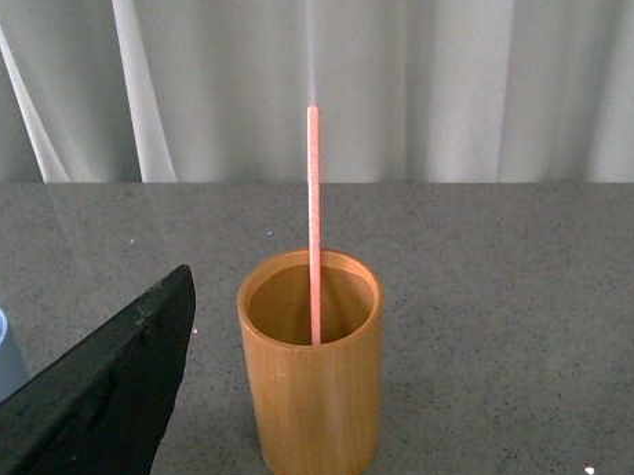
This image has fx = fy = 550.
The gripper's remaining advance to be level with the cup at 314,393 is 4.5 in.
Compared with the jaws, the cup at 314,393 is off to the left.
In the gripper's camera frame, the direction toward the cup at 314,393 is down.
